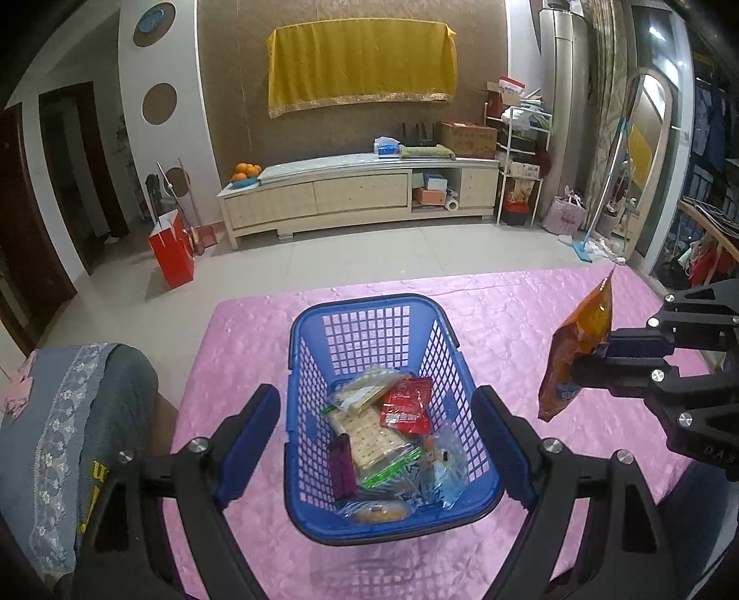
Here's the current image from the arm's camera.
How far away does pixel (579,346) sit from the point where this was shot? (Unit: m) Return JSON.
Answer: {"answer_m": 0.10}
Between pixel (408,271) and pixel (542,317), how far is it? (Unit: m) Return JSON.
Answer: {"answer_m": 0.88}
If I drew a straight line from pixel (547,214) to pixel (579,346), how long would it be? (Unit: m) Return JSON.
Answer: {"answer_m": 1.93}
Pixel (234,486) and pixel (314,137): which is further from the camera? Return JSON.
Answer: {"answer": "pixel (314,137)"}
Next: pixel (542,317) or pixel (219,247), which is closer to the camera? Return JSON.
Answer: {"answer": "pixel (542,317)"}
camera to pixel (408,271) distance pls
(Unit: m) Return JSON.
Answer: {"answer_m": 1.31}
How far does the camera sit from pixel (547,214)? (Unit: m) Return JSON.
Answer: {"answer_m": 1.57}
